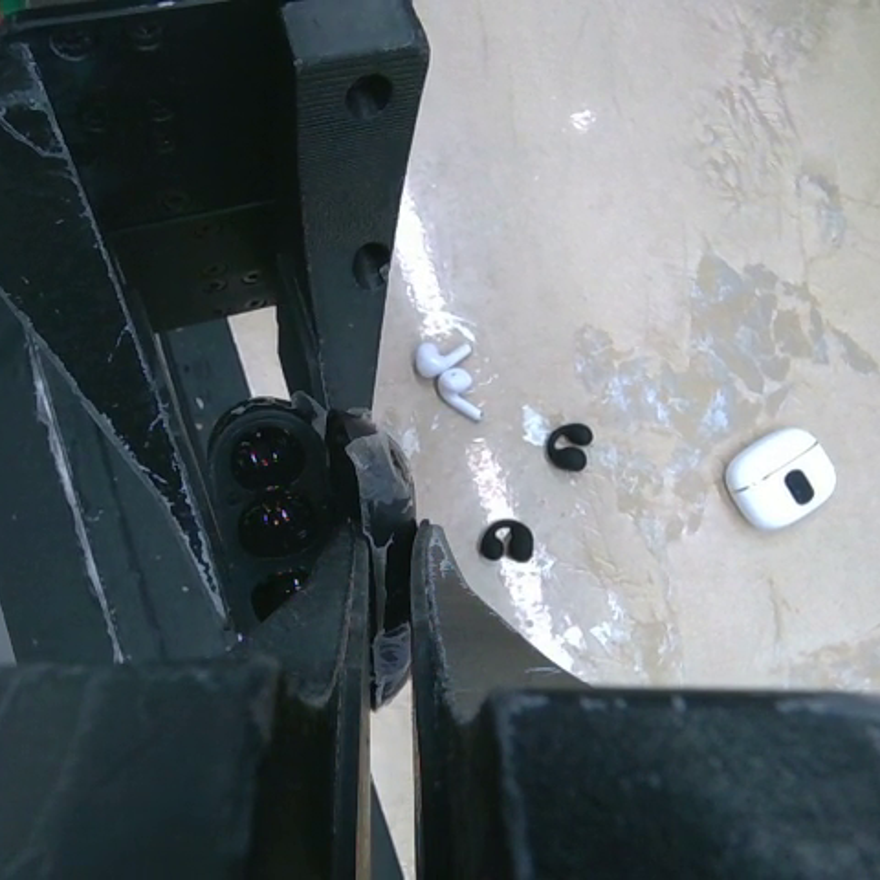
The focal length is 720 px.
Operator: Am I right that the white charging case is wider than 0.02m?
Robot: yes
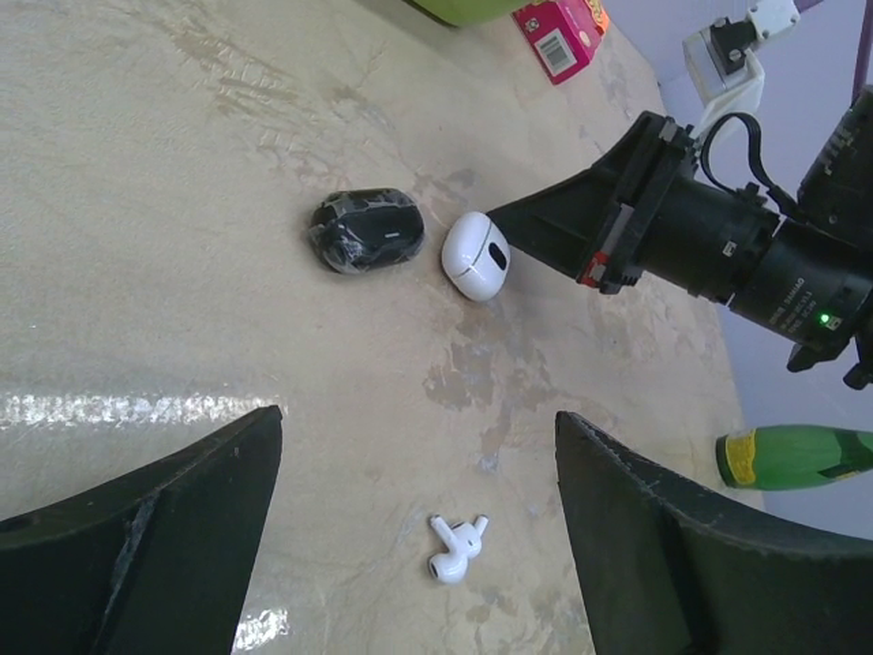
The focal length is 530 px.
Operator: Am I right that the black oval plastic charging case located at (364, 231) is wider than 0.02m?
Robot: yes
